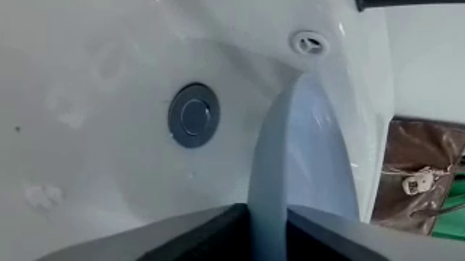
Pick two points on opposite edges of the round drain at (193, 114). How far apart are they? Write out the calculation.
Actual size ≈ 6.1 cm
Edges: (193, 83), (193, 148)
Size in pixels = 148 - 83 = 65 px
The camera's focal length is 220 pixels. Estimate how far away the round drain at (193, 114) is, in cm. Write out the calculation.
Depth = focal length · actual size / size in pixels = 220 · 6.1 / 65 = 20.6 cm
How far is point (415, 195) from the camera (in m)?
0.449
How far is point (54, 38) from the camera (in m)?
0.098
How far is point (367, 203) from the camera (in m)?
0.346
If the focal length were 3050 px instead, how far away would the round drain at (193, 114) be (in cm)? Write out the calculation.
Depth = focal length · actual size / size in pixels = 3050 · 6.1 / 65 = 286.2 cm
